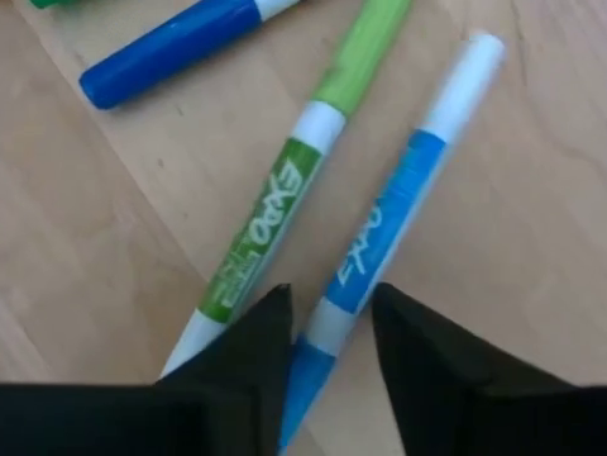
Prompt: How far do you reckon the spot at x=182, y=337 is from the spot at x=359, y=248 (cm)?
Response: Roughly 4.7cm

Prompt: What's the as-the-crow-flies distance from the light-blue marker @ x=381, y=234 to the spot at x=412, y=408 (cm)?
Response: Roughly 3.7cm

Prompt: What's the depth of the light-blue marker @ x=381, y=234 in this frame (cm)?
Response: Roughly 9.5cm

Prompt: Tell me the distance from the viewpoint to the spot at x=167, y=124. Answer in cm.
Response: Roughly 9.4cm

Prompt: Say how far the spot at x=41, y=176 is from the spot at x=473, y=294. Answer in cm.
Response: Roughly 10.8cm

